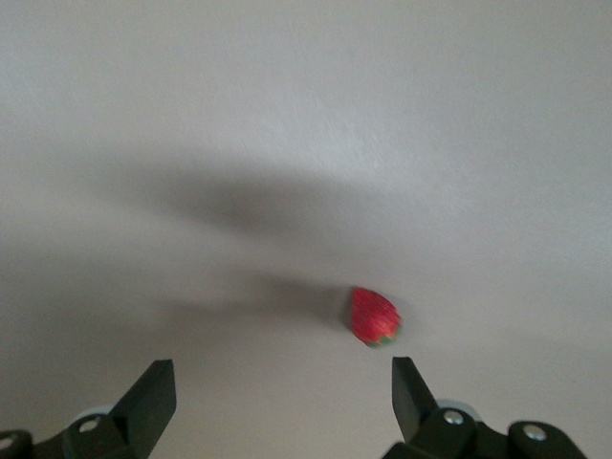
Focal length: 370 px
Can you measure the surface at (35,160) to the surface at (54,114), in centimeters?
3.2

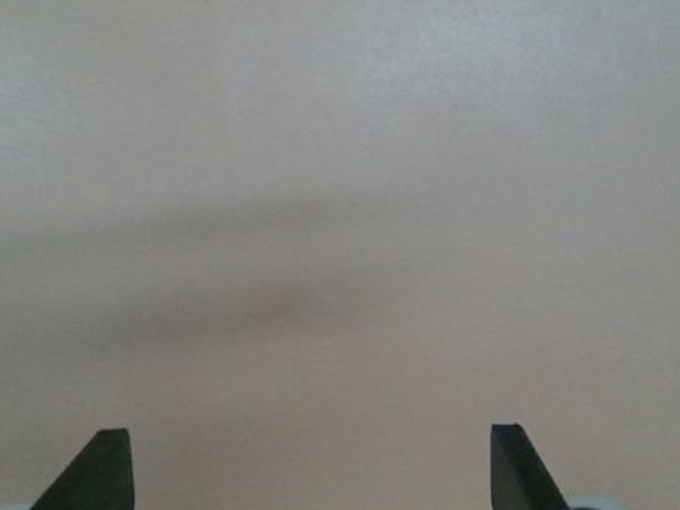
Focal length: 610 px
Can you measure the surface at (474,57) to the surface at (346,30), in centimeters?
12.6

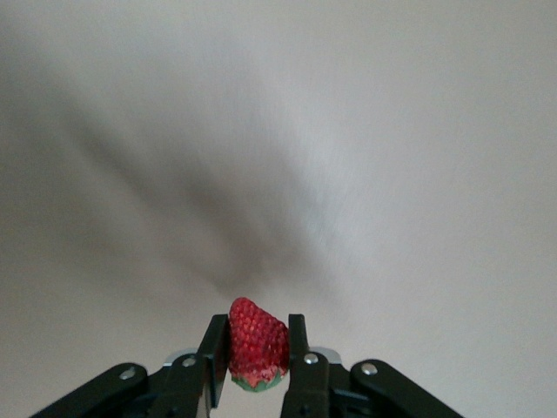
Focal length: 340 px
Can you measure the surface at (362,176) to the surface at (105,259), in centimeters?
16.5

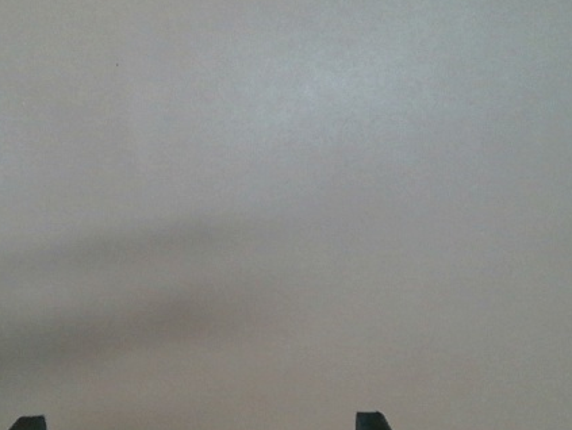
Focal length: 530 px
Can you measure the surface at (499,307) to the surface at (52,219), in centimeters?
53.1

